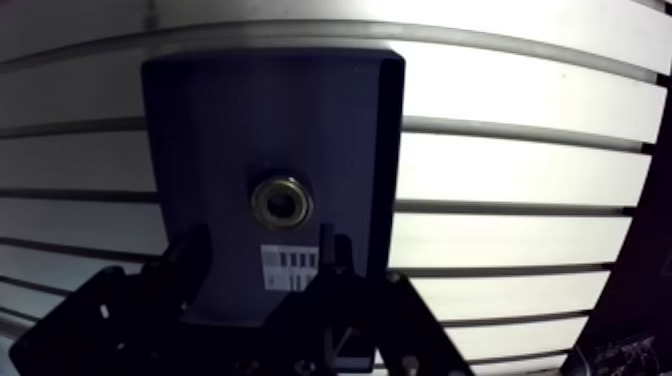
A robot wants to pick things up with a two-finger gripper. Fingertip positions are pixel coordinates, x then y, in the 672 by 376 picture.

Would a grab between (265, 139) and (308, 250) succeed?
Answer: Yes

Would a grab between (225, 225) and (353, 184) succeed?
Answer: Yes

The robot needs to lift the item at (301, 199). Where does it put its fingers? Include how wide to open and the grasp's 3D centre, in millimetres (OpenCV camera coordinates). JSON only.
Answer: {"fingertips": [[235, 183], [330, 214]], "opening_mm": 57, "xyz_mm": [-28, 0, 215]}

